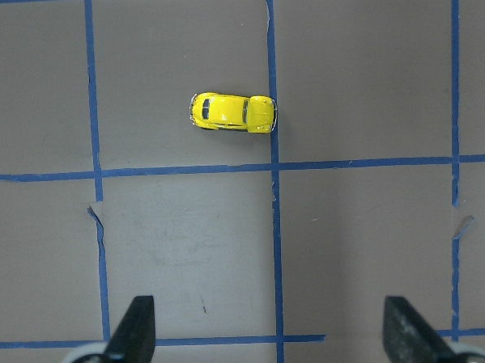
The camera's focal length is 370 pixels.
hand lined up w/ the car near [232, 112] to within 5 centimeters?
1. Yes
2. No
2
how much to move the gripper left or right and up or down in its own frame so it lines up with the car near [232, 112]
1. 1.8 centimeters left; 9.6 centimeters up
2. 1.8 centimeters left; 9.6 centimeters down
1
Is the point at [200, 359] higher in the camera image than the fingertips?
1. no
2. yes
1
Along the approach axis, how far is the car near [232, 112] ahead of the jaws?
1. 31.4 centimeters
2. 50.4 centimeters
1
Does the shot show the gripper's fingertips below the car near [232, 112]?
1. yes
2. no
1
